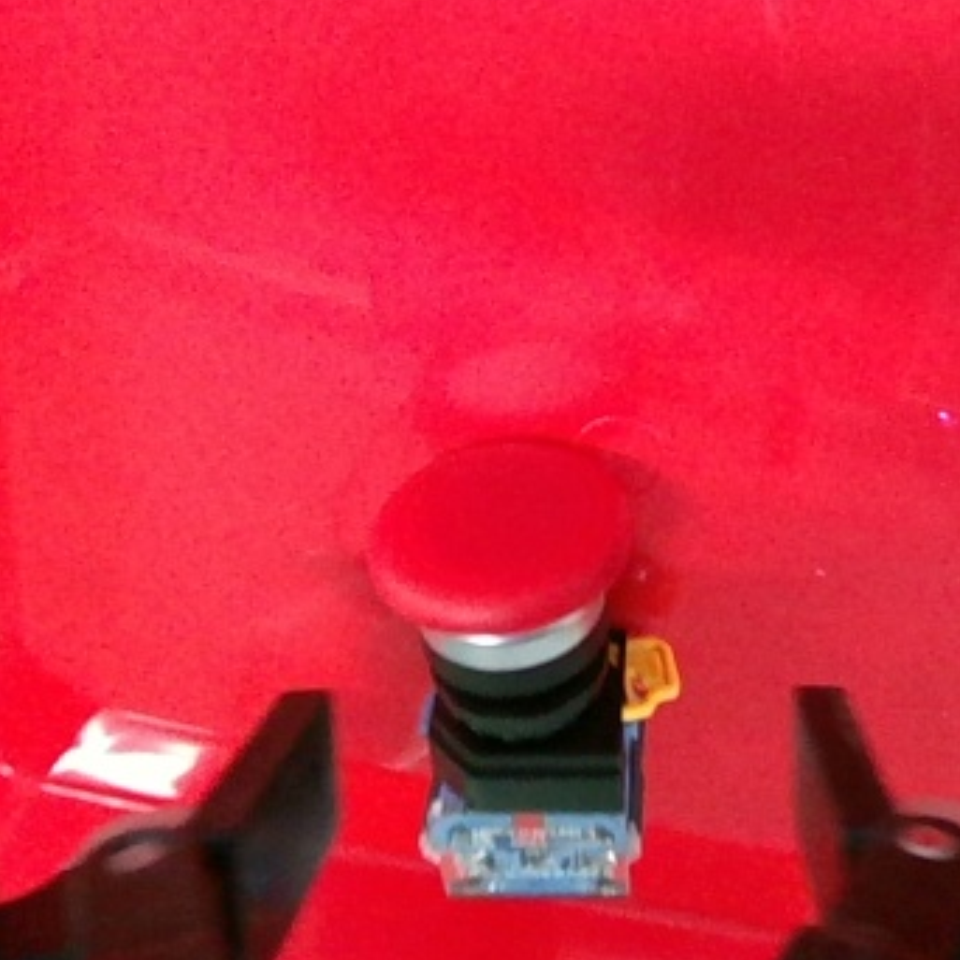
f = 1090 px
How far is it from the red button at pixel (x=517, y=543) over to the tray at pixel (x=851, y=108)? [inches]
Roughly 3.1 inches.
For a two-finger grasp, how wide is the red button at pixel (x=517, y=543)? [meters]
Somewhere near 0.040 meters.
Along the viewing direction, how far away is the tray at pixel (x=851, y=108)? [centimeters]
About 14.5 centimeters from the camera.
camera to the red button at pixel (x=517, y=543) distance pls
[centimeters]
Maybe 16.0 centimeters.
